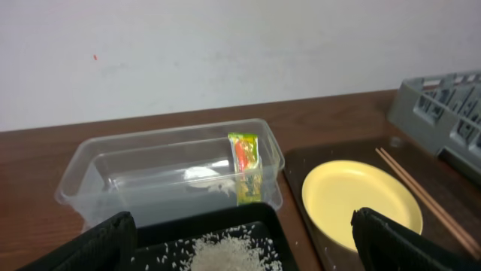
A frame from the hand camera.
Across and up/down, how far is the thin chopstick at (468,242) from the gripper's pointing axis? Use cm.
right by 33 centimetres / down by 23 centimetres
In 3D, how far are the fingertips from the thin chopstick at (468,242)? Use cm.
44 centimetres
